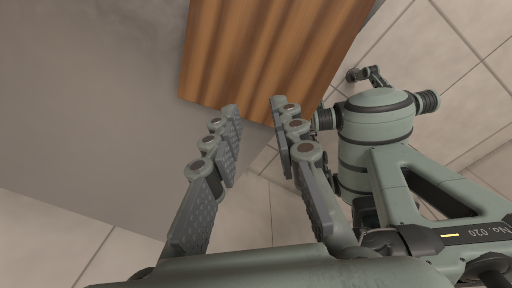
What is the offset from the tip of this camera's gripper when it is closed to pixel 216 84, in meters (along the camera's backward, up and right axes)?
(-0.212, 0.093, -0.072)

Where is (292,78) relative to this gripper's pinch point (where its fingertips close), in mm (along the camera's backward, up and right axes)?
(-204, 101, 65)

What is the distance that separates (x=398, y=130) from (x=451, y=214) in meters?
0.285

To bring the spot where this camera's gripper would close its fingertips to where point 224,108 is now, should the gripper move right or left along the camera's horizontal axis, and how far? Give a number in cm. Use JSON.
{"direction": "left", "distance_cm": 2.4}

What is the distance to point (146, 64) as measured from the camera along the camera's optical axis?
36.3 cm

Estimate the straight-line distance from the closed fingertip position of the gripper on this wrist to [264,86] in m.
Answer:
0.232

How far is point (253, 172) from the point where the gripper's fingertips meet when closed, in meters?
1.554

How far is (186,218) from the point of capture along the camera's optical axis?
7.4cm

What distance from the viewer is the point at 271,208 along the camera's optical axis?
1489 millimetres

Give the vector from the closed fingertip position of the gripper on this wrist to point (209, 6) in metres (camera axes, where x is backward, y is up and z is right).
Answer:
(-0.149, 0.191, -0.069)

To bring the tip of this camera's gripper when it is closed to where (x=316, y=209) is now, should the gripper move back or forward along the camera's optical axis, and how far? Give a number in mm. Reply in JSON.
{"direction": "back", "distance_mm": 83}

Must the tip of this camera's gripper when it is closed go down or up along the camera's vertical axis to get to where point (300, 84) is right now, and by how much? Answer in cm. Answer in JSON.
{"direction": "up", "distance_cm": 9.2}

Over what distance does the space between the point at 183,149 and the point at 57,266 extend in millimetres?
667

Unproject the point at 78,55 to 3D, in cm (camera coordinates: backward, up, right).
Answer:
(-35.6, 15.9, -31.9)

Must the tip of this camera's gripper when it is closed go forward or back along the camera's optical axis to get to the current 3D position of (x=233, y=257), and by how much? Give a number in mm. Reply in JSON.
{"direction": "back", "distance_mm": 100}

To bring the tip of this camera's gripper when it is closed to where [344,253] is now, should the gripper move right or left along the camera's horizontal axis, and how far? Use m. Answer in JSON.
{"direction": "right", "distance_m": 0.024}

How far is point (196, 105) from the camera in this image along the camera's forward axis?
0.405 m

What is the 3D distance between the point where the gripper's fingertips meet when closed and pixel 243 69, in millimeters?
229

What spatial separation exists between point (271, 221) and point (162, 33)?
131.0 centimetres

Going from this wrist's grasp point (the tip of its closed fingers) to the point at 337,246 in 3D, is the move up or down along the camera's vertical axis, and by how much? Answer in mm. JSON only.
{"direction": "down", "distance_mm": 47}
